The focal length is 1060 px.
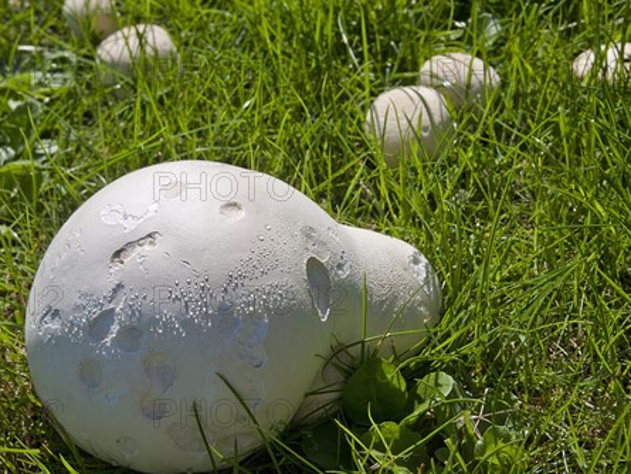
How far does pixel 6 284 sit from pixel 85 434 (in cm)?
74

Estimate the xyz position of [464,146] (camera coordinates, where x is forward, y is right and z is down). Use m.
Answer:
(2.86, 0.40, -0.24)

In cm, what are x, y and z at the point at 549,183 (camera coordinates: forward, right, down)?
(272, 60, -14)

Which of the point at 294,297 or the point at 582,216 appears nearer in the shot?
the point at 294,297

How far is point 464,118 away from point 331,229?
78 cm

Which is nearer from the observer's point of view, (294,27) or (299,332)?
(299,332)

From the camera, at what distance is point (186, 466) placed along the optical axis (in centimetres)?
209

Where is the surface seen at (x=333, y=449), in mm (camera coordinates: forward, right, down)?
(2233, 39, 445)

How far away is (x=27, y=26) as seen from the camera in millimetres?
3570

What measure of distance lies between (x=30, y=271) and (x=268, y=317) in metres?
0.95

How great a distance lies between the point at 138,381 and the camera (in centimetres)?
196

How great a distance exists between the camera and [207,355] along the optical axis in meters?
1.96

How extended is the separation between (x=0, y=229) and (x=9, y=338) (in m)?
0.45

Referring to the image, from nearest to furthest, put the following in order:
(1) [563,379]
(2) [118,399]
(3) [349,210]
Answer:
(2) [118,399] < (1) [563,379] < (3) [349,210]

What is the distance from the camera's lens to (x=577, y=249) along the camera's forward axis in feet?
8.19

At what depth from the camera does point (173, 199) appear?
82.2 inches

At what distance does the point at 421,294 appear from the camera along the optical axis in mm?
2355

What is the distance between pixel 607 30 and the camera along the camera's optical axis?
2950 mm

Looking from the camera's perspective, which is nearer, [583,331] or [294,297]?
[294,297]

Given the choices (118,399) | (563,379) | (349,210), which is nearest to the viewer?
(118,399)

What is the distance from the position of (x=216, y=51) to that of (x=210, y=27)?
0.16 meters

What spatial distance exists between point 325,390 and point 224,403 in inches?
12.2

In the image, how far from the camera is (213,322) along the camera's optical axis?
197cm
